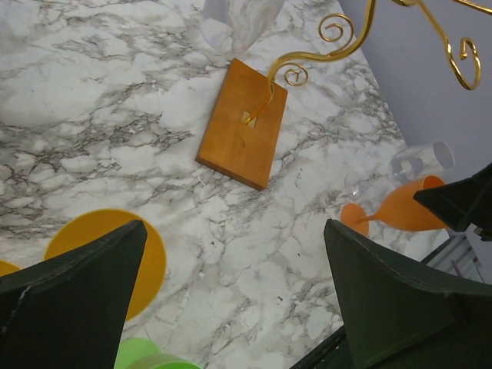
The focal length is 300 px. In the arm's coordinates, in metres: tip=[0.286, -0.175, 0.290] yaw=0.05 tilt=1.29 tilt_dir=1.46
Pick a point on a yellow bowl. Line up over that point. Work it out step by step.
Yellow bowl: at (91, 226)
Going straight down, the gripper lands at: (135, 275)
Gap right in the image ≈ -0.062 m
Gap up in the image ≈ 0.019 m
Image right, in the arm's axes = (cos(yaw), sin(yaw)) = (cos(0.05), sin(0.05)) = (0.999, 0.050)
Image up, in the arm's axes = (-sin(yaw), cos(yaw)) = (-0.050, 0.999)
Move = gap right × image right + gap up × image up = -0.062 × (0.999, 0.050) + 0.019 × (-0.050, 0.999) = (-0.063, 0.016) m
Target = tip + move = (0.286, -0.175) + (-0.063, 0.016) = (0.223, -0.159) m
Distance to move = √((-0.063)² + 0.016²) = 0.065 m
Lined up before the move (within 0.02 m)? 0.065 ≥ 0.02, so no
